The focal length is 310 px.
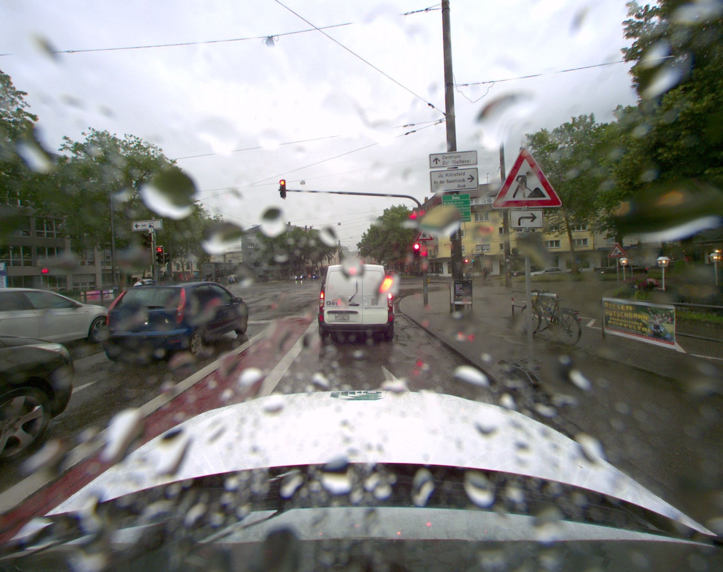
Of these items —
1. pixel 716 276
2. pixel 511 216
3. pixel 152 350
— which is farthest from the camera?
pixel 716 276

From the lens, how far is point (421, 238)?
14.8 metres

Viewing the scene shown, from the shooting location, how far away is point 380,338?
696 cm

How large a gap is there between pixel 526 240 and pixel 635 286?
40926mm

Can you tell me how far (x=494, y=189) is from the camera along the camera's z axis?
404 cm

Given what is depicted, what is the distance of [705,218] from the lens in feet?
48.0

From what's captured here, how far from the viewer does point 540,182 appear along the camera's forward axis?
12.6ft

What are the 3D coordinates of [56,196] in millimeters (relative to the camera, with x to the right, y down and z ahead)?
(-32722, -9402, 32063)

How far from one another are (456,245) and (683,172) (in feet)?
38.5

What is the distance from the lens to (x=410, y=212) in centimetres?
1195

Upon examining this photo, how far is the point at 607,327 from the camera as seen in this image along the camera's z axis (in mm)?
5668

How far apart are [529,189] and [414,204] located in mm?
8315

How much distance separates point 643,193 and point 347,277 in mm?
17975

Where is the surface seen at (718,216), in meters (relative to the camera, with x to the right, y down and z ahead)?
(15.83, -3.08, 14.32)

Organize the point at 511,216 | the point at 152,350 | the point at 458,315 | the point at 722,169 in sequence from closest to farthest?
the point at 511,216
the point at 152,350
the point at 458,315
the point at 722,169

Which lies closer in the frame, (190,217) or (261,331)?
(261,331)

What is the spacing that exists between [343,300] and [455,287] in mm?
6136

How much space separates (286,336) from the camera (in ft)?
23.7

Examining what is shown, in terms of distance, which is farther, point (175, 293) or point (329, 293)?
point (329, 293)

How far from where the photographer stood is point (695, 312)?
1157 centimetres

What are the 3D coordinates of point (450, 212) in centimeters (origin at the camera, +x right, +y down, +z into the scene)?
(319, -262, 1132)

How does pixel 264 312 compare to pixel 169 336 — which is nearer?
pixel 169 336

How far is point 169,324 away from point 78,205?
4451 centimetres
